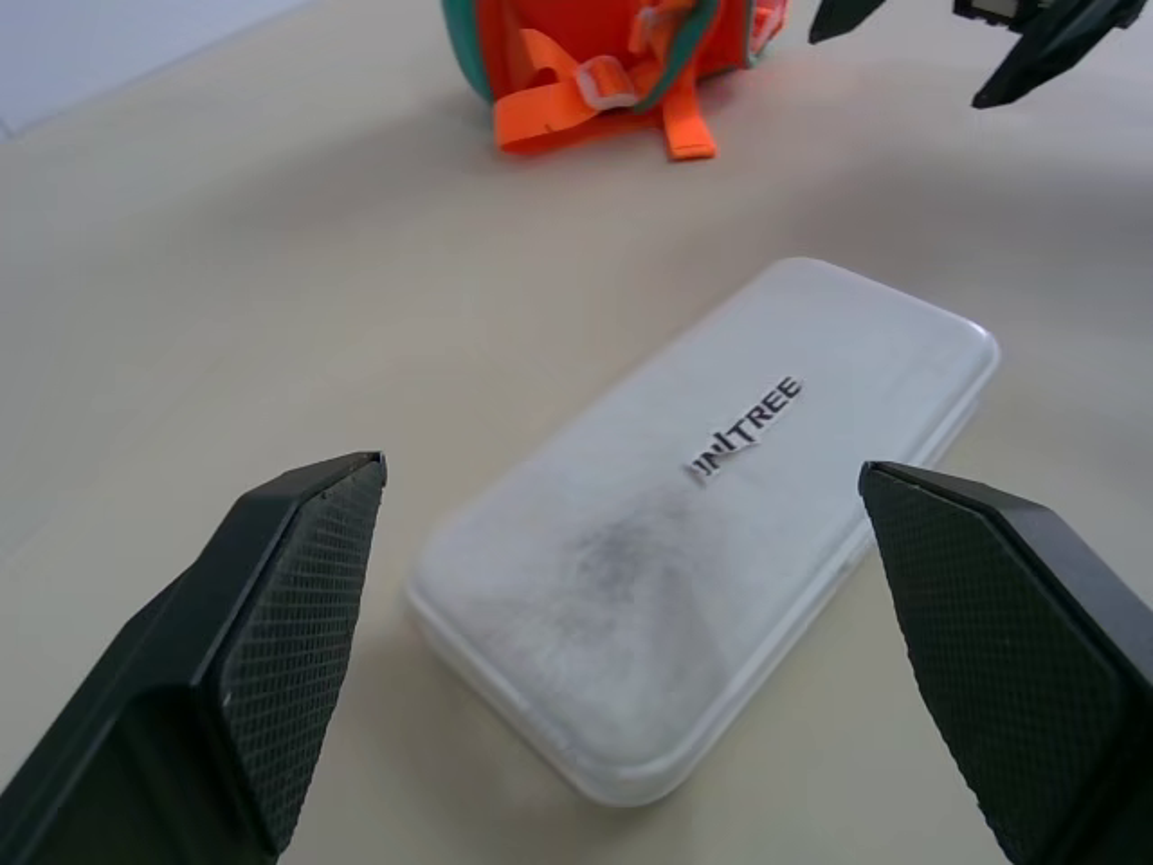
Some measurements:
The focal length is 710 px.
Prompt: Looking at the white box at (x=618, y=593), how wide is it?
(A) 72 millimetres
(B) 47 millimetres
Response: A

Prompt: Find the distance between the white box at (x=618, y=593) and the camera.
(A) 291 millimetres
(B) 147 millimetres
Response: B

